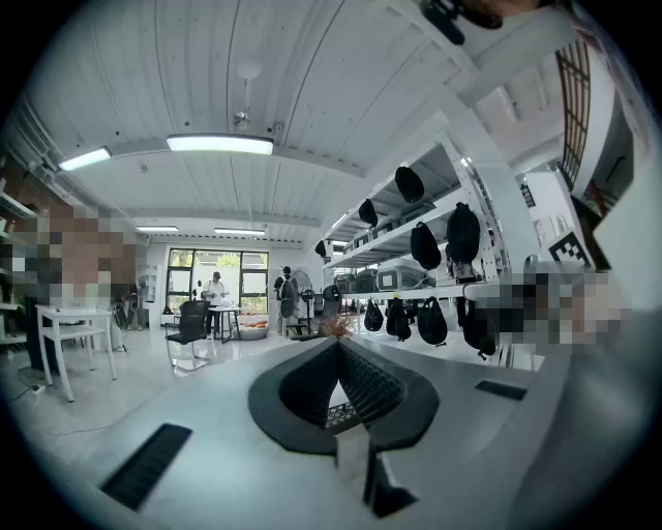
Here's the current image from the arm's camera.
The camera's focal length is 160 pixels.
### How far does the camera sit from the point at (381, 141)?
1.714 m

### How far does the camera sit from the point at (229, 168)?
1.917 m

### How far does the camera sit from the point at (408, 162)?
0.920 m

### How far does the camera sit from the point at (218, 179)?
2.092 m

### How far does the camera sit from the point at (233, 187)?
2.369 m

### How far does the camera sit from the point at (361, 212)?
1.274 m

